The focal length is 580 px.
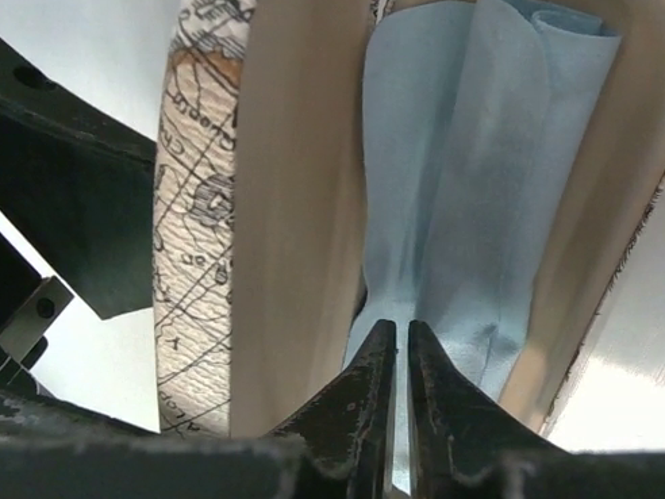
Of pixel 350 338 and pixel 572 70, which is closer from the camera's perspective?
pixel 572 70

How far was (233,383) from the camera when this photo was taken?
0.094 metres

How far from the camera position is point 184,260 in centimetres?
8.6

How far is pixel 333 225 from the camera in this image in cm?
12.1

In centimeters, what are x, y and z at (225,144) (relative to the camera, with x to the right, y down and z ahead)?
(-1.3, -1.3, 7.7)

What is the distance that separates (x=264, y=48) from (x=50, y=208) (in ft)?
0.335

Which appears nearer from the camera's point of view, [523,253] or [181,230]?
[181,230]

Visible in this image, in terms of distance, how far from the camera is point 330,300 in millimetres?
131

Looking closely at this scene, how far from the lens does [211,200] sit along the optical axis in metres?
0.081

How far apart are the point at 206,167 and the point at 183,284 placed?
19 mm

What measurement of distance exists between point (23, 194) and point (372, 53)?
3.81 inches

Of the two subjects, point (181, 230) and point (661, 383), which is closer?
point (181, 230)

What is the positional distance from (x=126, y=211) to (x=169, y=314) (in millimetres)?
67

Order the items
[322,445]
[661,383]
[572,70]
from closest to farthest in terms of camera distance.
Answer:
[322,445] → [572,70] → [661,383]

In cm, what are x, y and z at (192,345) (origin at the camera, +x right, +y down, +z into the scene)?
(-2.1, 1.5, 9.2)

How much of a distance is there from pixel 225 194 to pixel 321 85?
0.029 metres

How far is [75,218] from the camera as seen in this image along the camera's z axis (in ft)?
0.510

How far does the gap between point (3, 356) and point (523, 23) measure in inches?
5.68

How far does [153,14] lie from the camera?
196 millimetres

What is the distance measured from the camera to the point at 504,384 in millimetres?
146

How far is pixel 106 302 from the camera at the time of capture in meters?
0.174

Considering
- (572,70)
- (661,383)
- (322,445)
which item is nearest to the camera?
(322,445)

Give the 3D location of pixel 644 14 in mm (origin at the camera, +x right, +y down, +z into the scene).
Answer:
(57, -43, 100)
